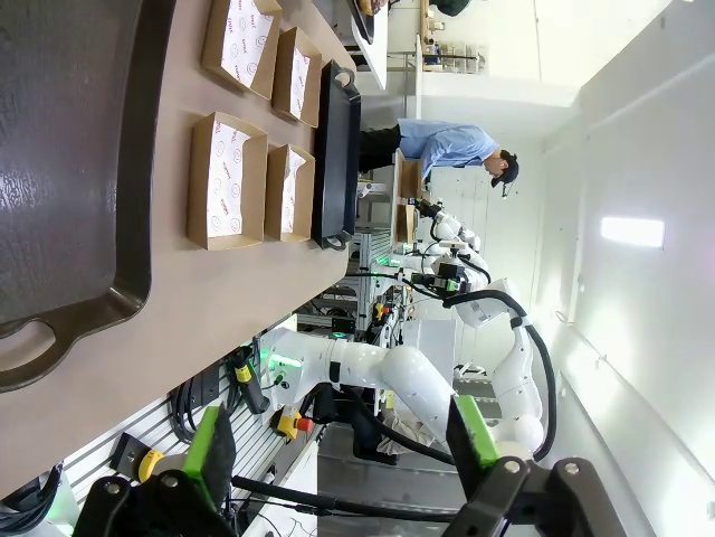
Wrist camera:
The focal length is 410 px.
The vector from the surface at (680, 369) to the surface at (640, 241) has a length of 1.05 m.
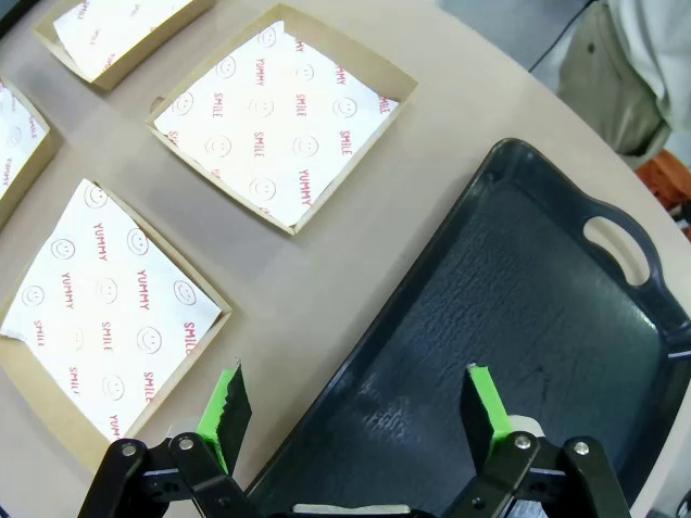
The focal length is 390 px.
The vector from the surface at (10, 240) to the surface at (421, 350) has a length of 0.32 m.
